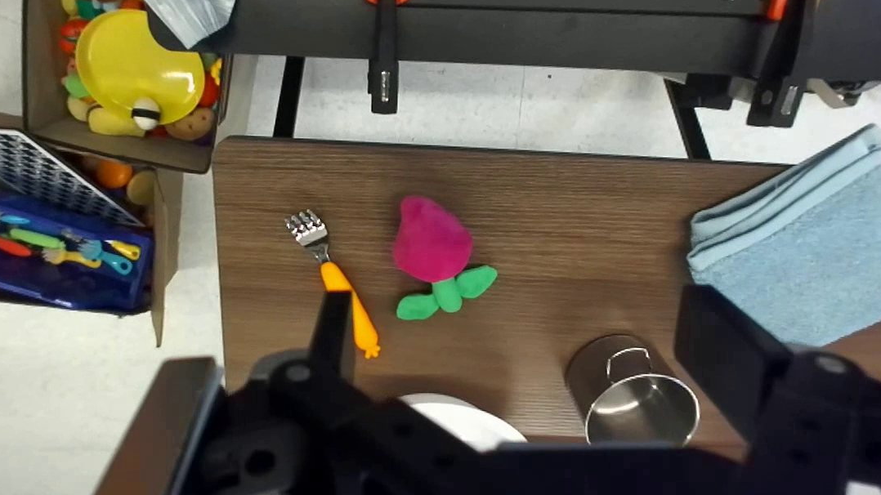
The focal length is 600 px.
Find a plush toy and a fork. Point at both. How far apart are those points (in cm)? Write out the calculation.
Plush toy: at (434, 238), depth ≈ 46.0 cm
Fork: at (306, 226), depth ≈ 50.0 cm
Gap in the image plane ≈ 10.6 cm
Depth gap = 50.0 − 46.0 = 4.0 cm
Straight-line distance = √(gap in the image plane² + depth gap²) = √(10.6² + 4.0²) = 11.3 cm
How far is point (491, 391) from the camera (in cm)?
56.0
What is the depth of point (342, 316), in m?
0.138
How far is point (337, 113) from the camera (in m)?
1.199
